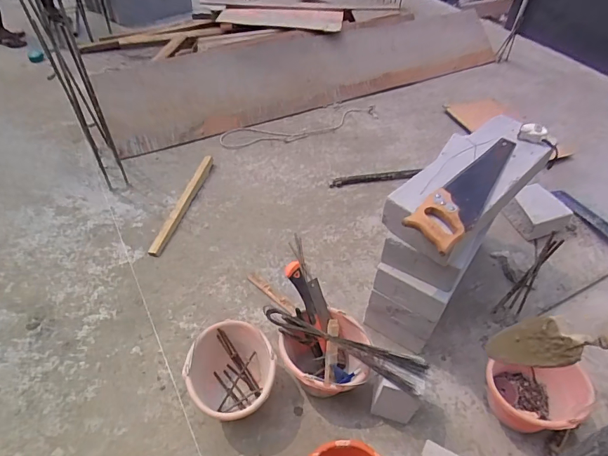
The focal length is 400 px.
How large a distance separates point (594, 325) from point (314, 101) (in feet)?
5.24

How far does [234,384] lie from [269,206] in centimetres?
77.7

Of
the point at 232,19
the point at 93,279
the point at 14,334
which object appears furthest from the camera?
the point at 232,19

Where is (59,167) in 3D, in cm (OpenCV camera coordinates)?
(-110.8, -27.5, 182.4)

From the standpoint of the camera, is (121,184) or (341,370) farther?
(121,184)

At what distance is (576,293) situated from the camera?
57.89 inches

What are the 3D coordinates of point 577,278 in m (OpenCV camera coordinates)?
(1.015, 0.186, 1.494)

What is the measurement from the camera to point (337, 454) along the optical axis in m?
0.94

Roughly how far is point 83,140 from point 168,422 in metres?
1.53

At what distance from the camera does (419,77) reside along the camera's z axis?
96.31 inches

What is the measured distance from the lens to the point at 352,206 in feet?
5.63

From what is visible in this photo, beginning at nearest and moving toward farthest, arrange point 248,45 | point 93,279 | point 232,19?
point 93,279 < point 248,45 < point 232,19

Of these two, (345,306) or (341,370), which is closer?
(341,370)

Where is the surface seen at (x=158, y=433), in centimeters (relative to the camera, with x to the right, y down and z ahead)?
(-39.3, 55.5, 108.5)

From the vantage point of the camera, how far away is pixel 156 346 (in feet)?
4.10

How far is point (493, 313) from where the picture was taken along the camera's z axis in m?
1.34

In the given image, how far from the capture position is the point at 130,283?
1.41 meters

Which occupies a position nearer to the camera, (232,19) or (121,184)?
(121,184)

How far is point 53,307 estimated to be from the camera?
4.414 ft

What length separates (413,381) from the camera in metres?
0.98

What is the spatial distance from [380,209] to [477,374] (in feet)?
2.39

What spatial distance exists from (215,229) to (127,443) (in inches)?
30.91

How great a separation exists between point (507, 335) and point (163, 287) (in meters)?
1.11
